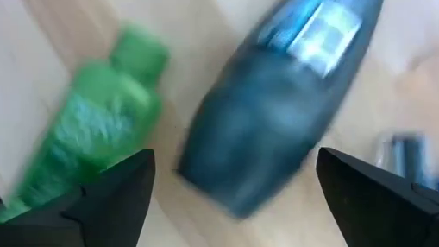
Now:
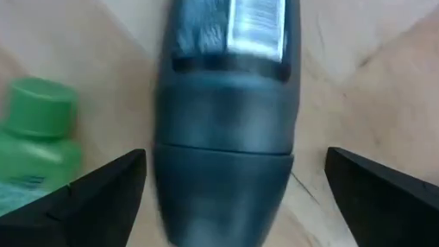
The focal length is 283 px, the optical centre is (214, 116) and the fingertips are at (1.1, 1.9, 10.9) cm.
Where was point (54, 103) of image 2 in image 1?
[153, 52]
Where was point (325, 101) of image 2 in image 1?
[379, 92]
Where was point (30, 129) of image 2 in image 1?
[130, 68]
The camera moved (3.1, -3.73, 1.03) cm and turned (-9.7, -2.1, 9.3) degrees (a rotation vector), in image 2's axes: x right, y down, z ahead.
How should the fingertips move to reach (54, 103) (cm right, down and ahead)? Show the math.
Same point in image 1: (153, 52)
Lens distortion: small
Corrected for the turn = (153, 52) rotated by (9.7, 2.1, -9.3) degrees = (147, 11)
Disparity in x = 147 - 54 = 93 px
Pixels from centre = 147 - 214 = -67 px
Depth = (focal length * move right - pixels from centre * move ahead) / disparity = (283 * 3.1 - (-67) * 1.03) / 93 = (877.3 - (-69.01)) / 93 = 946.31 / 93 = 10.2 cm
Right of the camera = (x - centre x) * depth / focal length = (54 - 214) * 10.2 / 283 = -5.8 cm
Down from the camera = (y - centre y) * depth / focal length = (103 - 116) * 10.2 / 283 = -0.5 cm
From the fingertips = (right, down, depth) - fingertips = (-5.8, -0.5, 10.2) - (1.1, 1.9, 10.9) = (-6.9, -2.4, -0.7) cm
Is that point where the fingertips would close? no
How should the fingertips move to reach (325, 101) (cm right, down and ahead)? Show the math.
Same point in image 1: (379, 92)
Lens distortion: small
Corrected for the turn = (379, 92) rotated by (9.7, 2.1, -9.3) degrees = (389, 12)
Disparity in y = 12 - 101 = -89 px
Pixels from centre = 12 - 116 = -104 px
Depth = (focal length * move down - pixels from centre * move ahead) / disparity = (283 * (-3.73) - (-104) * 1.03) / (-89) = (-1055.59 - (-107.12)) / (-89) = -948.47 / (-89) = 10.7 cm
Right of the camera = (x - centre x) * depth / focal length = (325 - 214) * 10.7 / 283 = 4.2 cm
Down from the camera = (y - centre y) * depth / focal length = (101 - 116) * 10.7 / 283 = -0.6 cm
From the fingertips = (right, down, depth) - fingertips = (4.2, -0.6, 10.7) - (1.1, 1.9, 10.9) = (3.1, -2.5, -0.2) cm
Is that point where the fingertips would close? no
